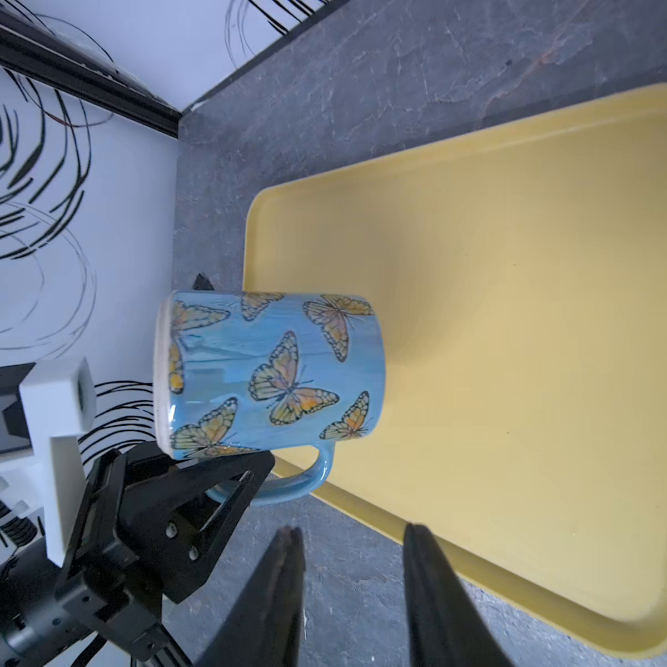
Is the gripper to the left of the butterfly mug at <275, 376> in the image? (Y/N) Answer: N
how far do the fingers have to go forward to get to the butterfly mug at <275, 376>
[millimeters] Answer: 88 millimetres
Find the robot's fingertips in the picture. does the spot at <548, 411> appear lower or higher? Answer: higher
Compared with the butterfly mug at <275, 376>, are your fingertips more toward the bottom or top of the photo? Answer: bottom
